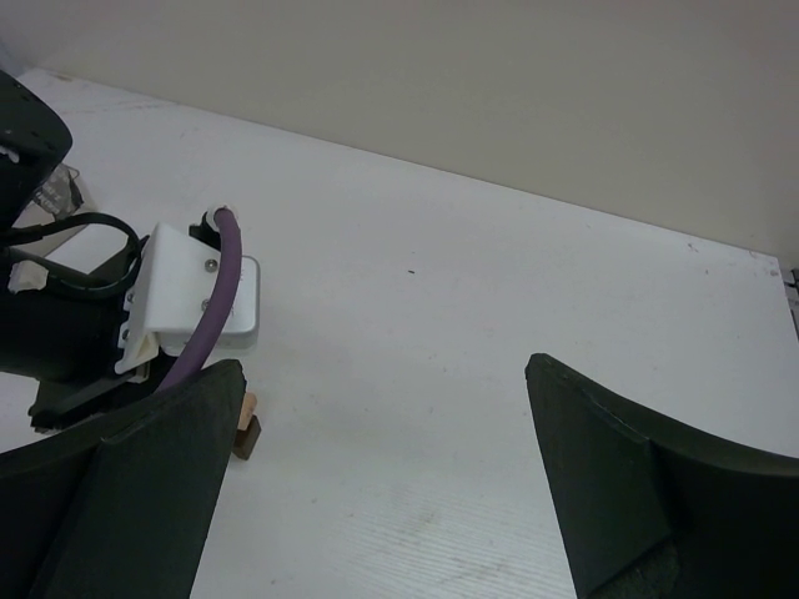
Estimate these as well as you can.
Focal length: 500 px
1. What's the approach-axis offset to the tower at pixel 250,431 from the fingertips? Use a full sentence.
The forward offset of the tower at pixel 250,431 from the gripper's fingertips along the approach axis is 10 cm.
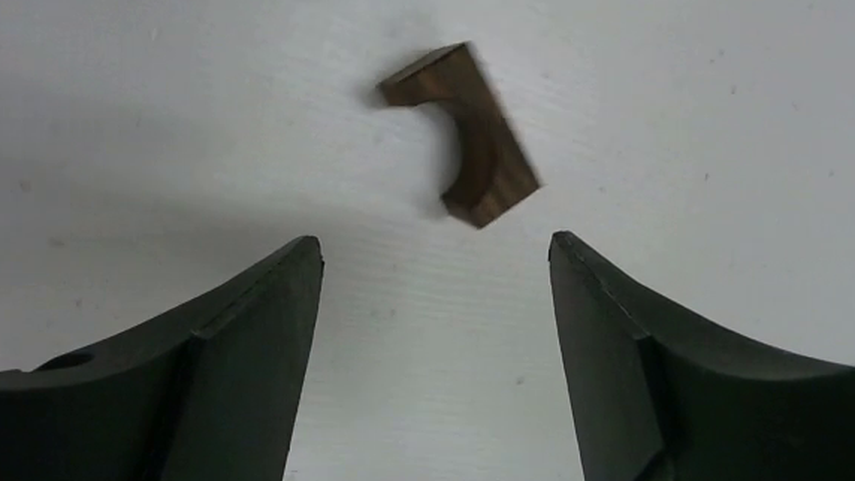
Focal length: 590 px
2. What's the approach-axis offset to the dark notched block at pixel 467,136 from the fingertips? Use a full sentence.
The forward offset of the dark notched block at pixel 467,136 from the gripper's fingertips along the approach axis is 7 cm.
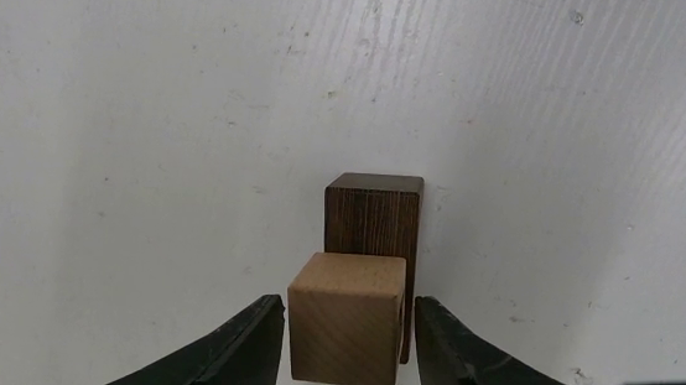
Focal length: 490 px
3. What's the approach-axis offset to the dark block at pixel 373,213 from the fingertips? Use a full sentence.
The forward offset of the dark block at pixel 373,213 from the gripper's fingertips along the approach axis is 2 cm.
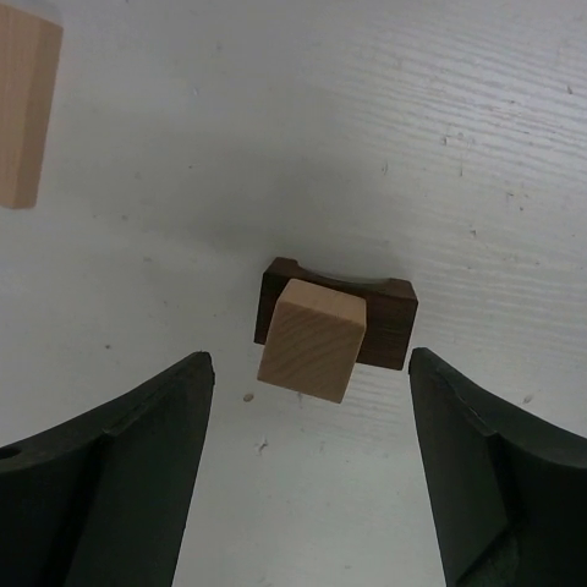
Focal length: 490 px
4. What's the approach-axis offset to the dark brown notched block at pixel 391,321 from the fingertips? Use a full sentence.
The forward offset of the dark brown notched block at pixel 391,321 from the gripper's fingertips along the approach axis is 3 cm.
